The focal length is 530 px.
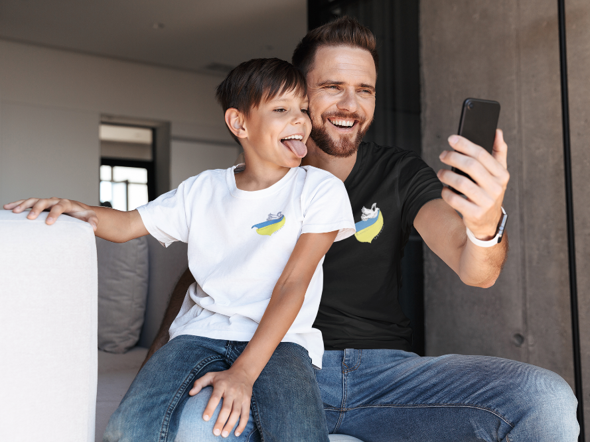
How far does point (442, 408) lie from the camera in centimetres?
112

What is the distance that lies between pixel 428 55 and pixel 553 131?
843 millimetres

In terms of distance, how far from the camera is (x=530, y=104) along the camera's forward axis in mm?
2302

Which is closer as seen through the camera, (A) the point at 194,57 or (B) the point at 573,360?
(B) the point at 573,360

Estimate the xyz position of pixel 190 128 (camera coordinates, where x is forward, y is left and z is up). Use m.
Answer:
(7.29, 1.43, 1.26)

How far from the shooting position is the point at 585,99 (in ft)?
6.88

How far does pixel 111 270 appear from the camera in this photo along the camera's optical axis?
2.02 metres

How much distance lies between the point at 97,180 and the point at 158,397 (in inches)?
237

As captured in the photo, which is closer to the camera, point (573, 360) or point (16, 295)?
point (16, 295)

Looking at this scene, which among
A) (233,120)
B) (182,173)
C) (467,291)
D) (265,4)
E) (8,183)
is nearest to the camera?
(233,120)

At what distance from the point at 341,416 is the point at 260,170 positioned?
63cm

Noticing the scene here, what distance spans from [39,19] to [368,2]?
149 inches

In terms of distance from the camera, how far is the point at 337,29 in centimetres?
172

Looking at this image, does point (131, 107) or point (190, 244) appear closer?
point (190, 244)

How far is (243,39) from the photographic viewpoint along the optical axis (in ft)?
19.6

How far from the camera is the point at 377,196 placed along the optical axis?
151cm

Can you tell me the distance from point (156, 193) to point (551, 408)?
23.1ft

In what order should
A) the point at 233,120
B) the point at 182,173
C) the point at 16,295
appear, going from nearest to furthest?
the point at 16,295, the point at 233,120, the point at 182,173

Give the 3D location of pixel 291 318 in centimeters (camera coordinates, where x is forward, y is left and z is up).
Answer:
(108, 1, -20)

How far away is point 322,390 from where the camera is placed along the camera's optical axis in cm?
123

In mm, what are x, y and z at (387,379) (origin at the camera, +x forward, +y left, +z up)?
(1215, -211, -362)

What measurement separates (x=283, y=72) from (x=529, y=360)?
172 centimetres

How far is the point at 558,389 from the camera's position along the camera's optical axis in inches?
40.5
